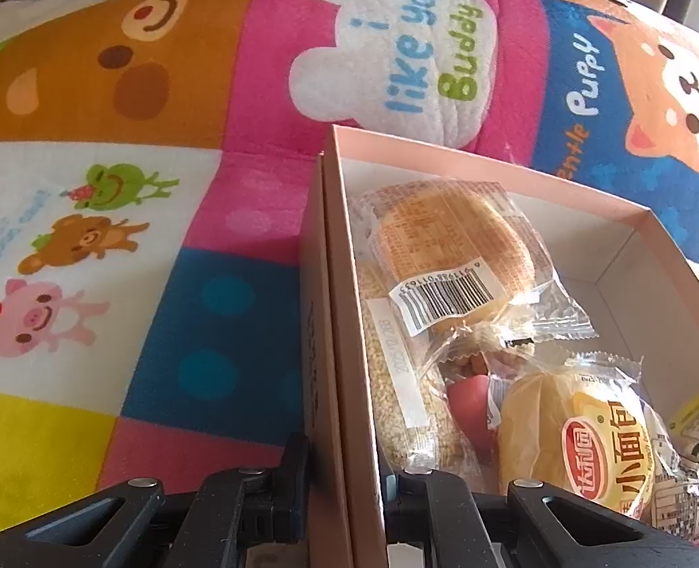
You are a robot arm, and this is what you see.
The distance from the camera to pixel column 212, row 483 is 88 mm.
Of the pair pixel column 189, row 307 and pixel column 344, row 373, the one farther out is pixel column 189, row 307.
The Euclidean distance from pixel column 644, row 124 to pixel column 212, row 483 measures 369 mm.
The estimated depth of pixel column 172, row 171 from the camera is 293 mm.
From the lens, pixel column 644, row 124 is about 315 mm away.
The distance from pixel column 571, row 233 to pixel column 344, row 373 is 191 mm.
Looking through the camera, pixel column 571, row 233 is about 261 mm away.
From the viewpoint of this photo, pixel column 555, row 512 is 81 mm away.
